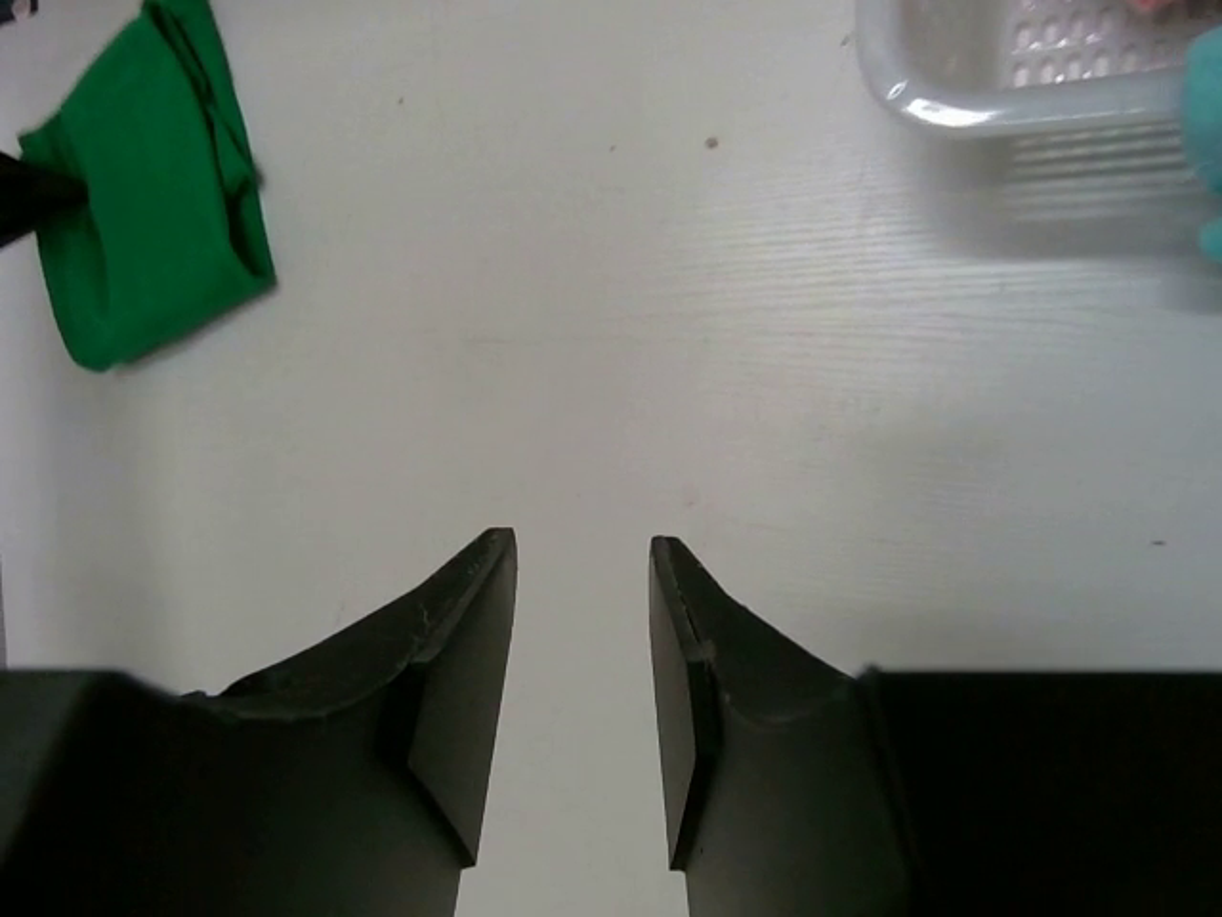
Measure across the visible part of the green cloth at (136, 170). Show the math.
Actual size ≈ 22.6 cm
Edges: (106, 50), (178, 337)
Size in the image = √((178 - 106)² + (337 - 50)²) = 296 px
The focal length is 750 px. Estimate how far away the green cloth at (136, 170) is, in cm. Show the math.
Distance = focal length · actual size / size in the image = 750 · 22.6 / 296 = 57.3 cm
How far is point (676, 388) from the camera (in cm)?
39.5
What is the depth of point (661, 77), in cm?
38.6
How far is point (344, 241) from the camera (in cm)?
49.4
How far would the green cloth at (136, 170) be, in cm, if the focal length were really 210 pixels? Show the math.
Distance = focal length · actual size / size in the image = 210 · 22.6 / 296 = 16.0 cm
